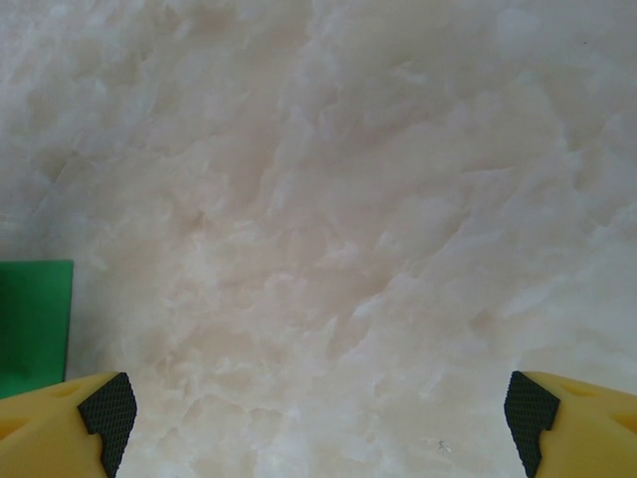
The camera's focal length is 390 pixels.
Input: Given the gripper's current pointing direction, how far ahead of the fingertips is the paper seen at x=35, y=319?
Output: 16.6 centimetres
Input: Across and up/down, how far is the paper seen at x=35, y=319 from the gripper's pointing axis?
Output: left 21.0 centimetres; down 10.3 centimetres
